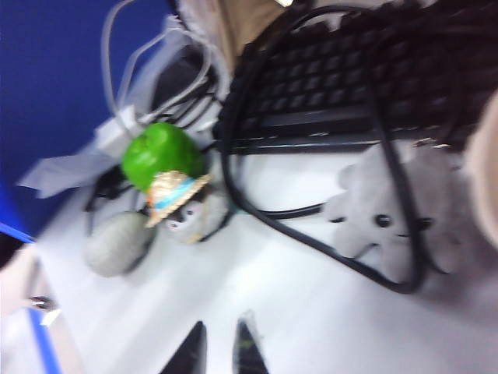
Q: teleop check: sideways distance from claw to the black keyboard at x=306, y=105 (cm)? Answer in a sentence.
A: Compared with the fingertips, the black keyboard sits off to the side by 5.1 cm to the right.
Q: Along the line the hand is pointing, how far ahead of the fingertips does the black keyboard lie (cm)? Answer in a sentence.
A: The fingertips would draw level with the black keyboard after a forward move of 24.0 cm.
